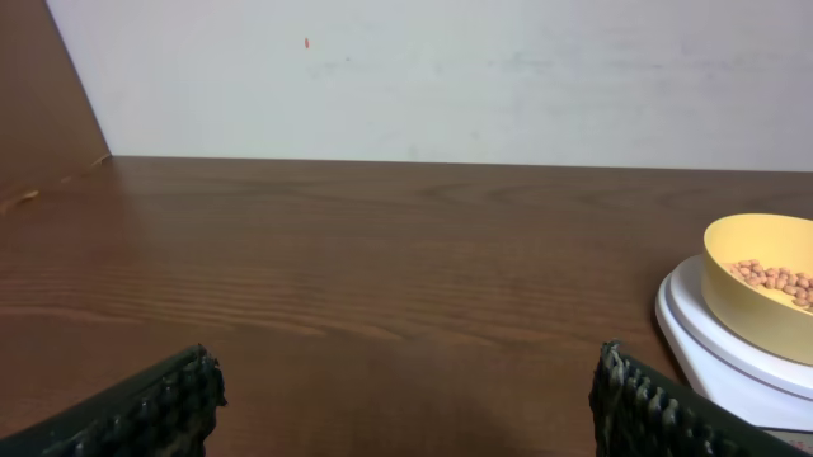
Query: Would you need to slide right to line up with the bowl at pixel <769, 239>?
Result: Yep
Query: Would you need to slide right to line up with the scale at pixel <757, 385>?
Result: Yep
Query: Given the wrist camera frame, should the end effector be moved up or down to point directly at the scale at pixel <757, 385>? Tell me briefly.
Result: Looks like down.
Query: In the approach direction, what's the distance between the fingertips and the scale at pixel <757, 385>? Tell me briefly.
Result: 11.3cm along the approach axis.
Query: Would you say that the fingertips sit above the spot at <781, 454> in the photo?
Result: Yep.
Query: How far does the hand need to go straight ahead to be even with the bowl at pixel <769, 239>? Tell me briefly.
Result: 20.3cm more.
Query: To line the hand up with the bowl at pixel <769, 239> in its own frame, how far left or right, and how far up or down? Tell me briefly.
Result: Shift 27.0cm to the right and 7.0cm down.
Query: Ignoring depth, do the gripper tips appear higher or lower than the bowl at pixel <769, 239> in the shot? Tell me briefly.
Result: In the shot, the gripper tips appear lower than the bowl at pixel <769, 239>.
